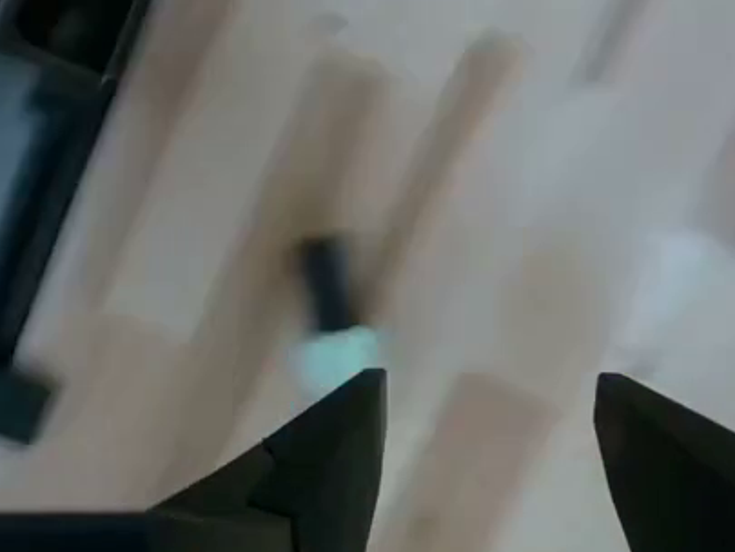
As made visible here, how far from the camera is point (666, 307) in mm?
191

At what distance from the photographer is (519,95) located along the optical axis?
192 mm

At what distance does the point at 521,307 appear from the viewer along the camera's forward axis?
0.649ft

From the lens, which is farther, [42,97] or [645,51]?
[42,97]

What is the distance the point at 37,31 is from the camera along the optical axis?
6.66 inches

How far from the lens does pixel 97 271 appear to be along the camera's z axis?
21.8cm

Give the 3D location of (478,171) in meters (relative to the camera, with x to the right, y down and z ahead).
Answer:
(0.038, -0.035, 0.196)

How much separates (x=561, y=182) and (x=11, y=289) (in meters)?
0.195

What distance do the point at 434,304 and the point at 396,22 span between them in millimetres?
94

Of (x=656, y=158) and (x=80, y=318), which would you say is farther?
(x=80, y=318)

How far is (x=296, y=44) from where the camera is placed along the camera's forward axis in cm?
20.1

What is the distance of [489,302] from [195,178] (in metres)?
0.109

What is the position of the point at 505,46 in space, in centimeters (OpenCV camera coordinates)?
(4.6, -7.5, 19.1)

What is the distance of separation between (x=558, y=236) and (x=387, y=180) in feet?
0.199

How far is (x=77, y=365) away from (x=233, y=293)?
0.209 feet

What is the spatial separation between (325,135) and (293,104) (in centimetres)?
1.5

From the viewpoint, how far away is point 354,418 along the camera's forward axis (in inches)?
3.27

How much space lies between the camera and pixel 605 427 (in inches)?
3.63

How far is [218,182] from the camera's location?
20.9 cm

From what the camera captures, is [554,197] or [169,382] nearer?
[554,197]

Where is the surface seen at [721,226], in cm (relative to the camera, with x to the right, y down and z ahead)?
(11.9, -1.7, 18.6)
